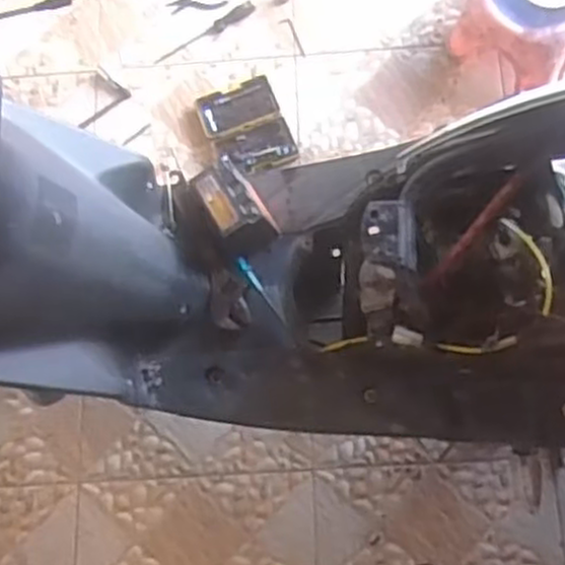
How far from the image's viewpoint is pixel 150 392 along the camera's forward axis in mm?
1188

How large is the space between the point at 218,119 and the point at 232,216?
465mm

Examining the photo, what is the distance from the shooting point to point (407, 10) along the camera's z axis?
5.125ft

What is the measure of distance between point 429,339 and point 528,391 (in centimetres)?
12.6

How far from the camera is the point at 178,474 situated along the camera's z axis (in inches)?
53.38

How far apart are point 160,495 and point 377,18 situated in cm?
98.8

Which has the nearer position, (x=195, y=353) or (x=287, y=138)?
(x=195, y=353)

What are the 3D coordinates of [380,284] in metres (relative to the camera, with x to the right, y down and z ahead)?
(0.125, 0.002, 0.999)

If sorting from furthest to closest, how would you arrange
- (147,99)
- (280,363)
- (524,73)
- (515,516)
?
(147,99), (524,73), (515,516), (280,363)

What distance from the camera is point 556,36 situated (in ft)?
4.502

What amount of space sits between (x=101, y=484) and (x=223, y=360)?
13.97 inches

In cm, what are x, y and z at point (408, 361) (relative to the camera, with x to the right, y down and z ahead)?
(15.9, 10.0, 99.9)

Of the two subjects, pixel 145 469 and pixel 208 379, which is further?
pixel 145 469

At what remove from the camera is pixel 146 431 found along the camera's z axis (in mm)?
1374

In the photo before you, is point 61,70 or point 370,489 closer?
point 370,489

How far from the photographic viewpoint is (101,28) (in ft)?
5.286

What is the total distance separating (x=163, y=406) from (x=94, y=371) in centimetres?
16.5

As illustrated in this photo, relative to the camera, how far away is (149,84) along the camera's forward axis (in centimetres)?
158.1

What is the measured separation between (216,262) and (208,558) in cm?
49.9

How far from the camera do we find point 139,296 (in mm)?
1069

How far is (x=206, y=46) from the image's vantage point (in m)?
1.578

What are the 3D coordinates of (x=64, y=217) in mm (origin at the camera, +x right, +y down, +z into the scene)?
(-246, -74, 912)

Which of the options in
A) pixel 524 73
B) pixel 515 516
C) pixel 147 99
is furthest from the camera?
pixel 147 99
